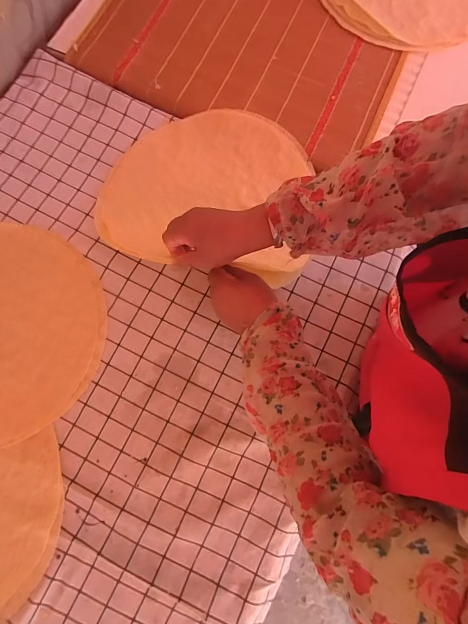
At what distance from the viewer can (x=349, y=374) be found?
0.52 m

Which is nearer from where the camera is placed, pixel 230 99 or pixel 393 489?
pixel 393 489

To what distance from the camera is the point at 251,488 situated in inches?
18.73

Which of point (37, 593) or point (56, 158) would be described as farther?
point (56, 158)

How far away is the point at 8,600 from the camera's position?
1.353 feet

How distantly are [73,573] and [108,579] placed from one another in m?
0.05

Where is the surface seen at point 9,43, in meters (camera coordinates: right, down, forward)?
(-0.443, -0.525, 0.608)

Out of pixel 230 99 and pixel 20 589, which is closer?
pixel 20 589

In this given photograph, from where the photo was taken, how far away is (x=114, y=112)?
0.60 m

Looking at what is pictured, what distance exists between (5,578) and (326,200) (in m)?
0.63

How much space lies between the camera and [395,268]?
1.828ft

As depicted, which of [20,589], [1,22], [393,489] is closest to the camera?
[393,489]

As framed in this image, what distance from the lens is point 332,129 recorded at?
0.59 meters

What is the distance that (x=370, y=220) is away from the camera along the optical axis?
0.34m

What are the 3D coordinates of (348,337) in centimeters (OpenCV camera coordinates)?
(18.1, 4.2, 53.2)

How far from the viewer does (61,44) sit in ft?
2.05

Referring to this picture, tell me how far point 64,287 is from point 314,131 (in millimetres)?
514

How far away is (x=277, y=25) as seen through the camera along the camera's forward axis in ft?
2.12

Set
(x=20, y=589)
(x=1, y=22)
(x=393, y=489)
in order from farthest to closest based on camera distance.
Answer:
(x=1, y=22)
(x=20, y=589)
(x=393, y=489)

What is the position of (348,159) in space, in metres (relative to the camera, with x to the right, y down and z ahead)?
(0.112, -0.153, 0.334)

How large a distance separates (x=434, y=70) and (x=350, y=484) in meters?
0.76

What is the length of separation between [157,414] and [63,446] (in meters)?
0.15

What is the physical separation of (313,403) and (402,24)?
0.77m
